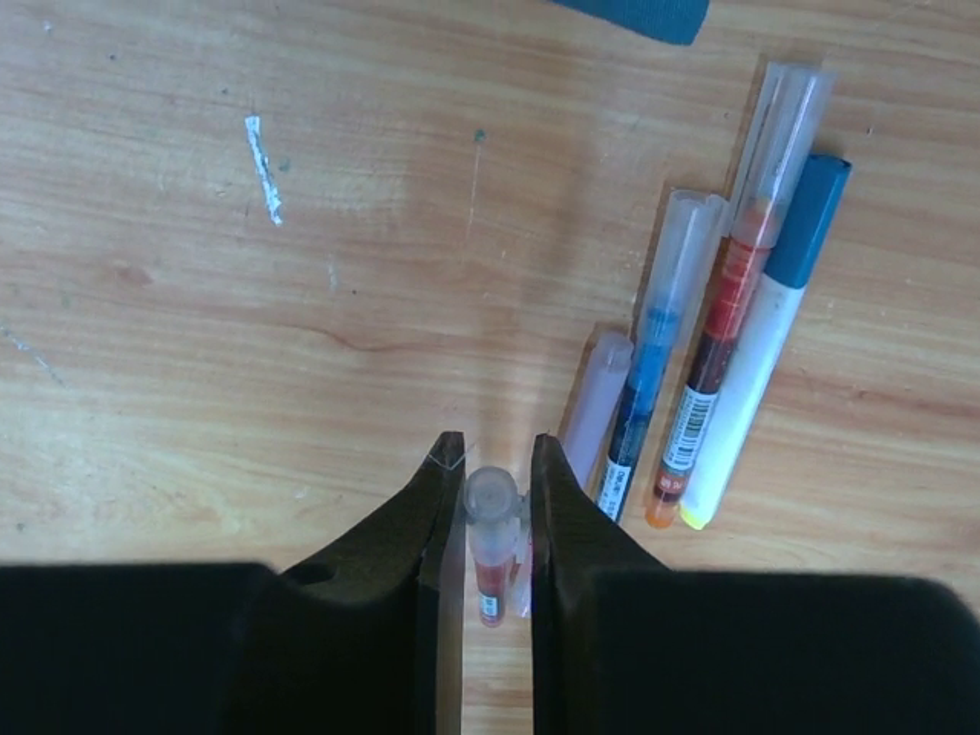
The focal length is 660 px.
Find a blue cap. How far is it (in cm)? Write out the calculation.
Location: (823, 179)
Endpoints: (783, 283), (832, 156)
Span in the image = sqrt((832 - 783)**2 + (283 - 156)**2) = 136 px
True span ~ 3.1 cm
Depth = focal length * true span / span in the image = 660 * 3.1 / 136 = 15.0 cm
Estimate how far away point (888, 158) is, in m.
0.157
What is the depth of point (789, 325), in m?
0.172
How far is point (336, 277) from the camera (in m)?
0.169
